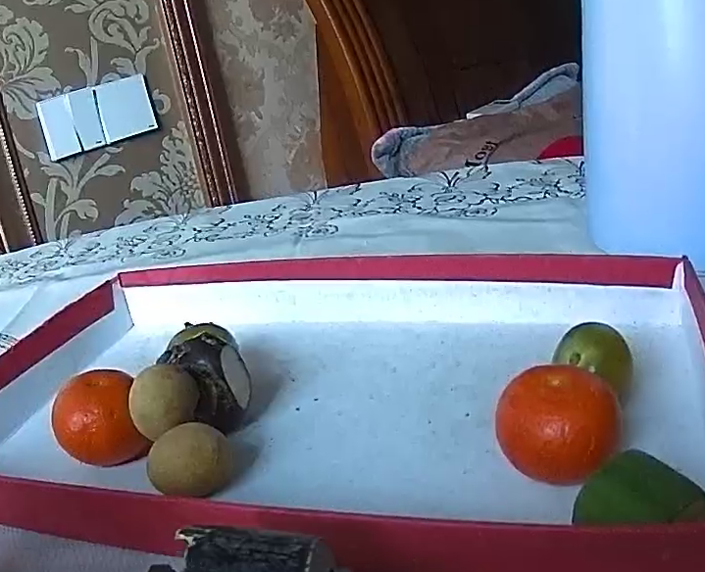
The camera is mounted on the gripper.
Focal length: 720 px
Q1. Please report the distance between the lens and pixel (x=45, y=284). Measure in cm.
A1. approx. 54.3 centimeters

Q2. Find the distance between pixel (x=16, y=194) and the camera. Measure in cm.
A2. approx. 93.5 centimeters

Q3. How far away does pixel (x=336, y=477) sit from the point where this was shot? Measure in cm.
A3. approx. 26.1 centimeters

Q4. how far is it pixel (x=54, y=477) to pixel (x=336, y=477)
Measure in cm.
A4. approx. 12.3 centimeters

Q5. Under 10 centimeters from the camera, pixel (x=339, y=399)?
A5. no

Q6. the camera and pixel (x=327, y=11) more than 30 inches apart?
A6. yes

